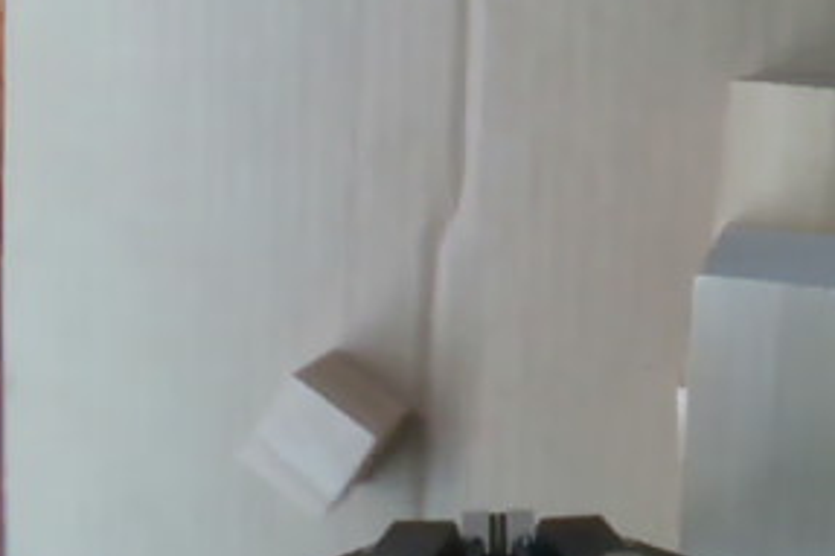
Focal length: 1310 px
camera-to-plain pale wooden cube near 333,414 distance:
0.361 metres
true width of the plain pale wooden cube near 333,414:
0.032 metres
